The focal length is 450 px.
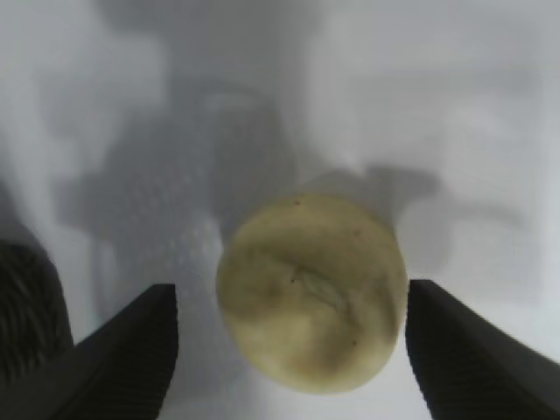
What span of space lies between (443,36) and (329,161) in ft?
0.176

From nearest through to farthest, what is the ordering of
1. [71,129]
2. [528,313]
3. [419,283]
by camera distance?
[419,283]
[528,313]
[71,129]

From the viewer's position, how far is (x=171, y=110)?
0.179 meters

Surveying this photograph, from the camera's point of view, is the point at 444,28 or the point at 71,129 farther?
the point at 71,129

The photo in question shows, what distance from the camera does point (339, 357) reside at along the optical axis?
13.3 cm

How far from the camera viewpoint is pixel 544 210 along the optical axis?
142 millimetres

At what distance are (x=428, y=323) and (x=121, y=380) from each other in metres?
0.068

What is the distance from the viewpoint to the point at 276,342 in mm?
140

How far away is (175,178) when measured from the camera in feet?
0.604

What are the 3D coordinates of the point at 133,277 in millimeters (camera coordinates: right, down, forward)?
(-66, 34, 200)

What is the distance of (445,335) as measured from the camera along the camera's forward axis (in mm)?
96

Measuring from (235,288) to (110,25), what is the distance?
119 mm

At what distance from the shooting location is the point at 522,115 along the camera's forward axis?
0.139 m

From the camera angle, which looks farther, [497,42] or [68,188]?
[68,188]

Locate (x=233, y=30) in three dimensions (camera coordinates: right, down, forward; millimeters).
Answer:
(-18, -62, 165)

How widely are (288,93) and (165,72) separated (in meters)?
0.052

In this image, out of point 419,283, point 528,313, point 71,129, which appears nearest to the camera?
point 419,283

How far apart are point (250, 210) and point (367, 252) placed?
0.187ft

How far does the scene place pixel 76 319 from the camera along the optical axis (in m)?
0.212

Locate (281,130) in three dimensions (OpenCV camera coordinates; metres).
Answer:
(-0.001, -0.026, 0.165)

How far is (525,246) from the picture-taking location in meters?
0.145

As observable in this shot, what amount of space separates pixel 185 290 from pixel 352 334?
88 mm

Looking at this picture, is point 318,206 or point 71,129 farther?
point 71,129
